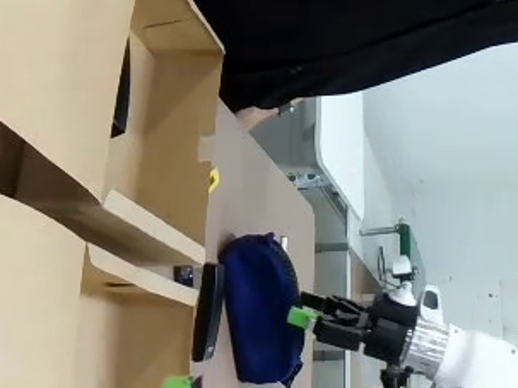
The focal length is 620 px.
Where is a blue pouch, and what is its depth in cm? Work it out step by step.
Pixel: (262, 282)
Edges: (254, 234), (273, 381)
Size in pixels = sqrt((273 - 254)^2 + (381 - 234)^2) = 148 px
Actual size ≈ 21.7 cm
Depth = focal length * actual size / size in pixels = 620 * 21.7 / 148 = 90.9 cm
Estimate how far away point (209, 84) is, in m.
0.64
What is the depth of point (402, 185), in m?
3.68
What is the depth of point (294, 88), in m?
0.89
